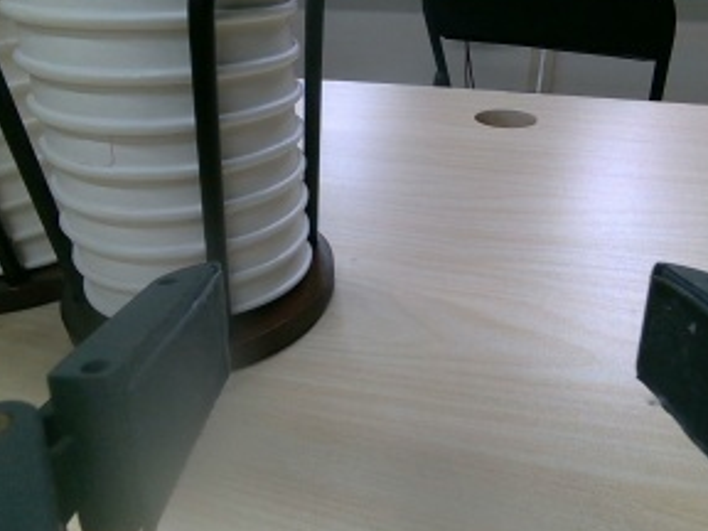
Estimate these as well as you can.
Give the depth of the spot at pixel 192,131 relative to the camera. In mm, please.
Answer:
Maybe 155 mm.
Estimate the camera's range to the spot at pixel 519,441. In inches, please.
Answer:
It's roughly 6.3 in from the lens.
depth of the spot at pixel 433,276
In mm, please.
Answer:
236 mm, roughly.
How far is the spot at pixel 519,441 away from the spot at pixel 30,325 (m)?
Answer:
Straight line: 0.191 m.
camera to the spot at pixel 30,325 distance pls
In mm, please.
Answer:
It's about 220 mm away.
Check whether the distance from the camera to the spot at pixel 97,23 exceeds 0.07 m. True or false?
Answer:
true
